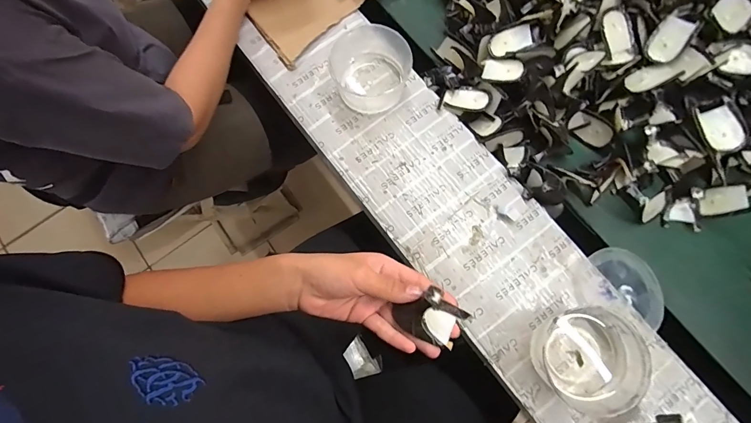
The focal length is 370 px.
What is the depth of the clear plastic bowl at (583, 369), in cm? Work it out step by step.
Endpoints: (531, 361), (651, 361)
True size ≈ 14.5 cm
Apparent size = 651 − 531 = 120 px
Distance = focal length × true size ÷ apparent size = 370 × 14.5 ÷ 120 = 44.7 cm
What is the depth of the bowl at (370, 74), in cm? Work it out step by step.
Endpoints: (370, 23), (370, 114)
True size ≈ 13.6 cm
Apparent size = 114 − 23 = 91 px
Distance = focal length × true size ÷ apparent size = 370 × 13.6 ÷ 91 = 55.3 cm
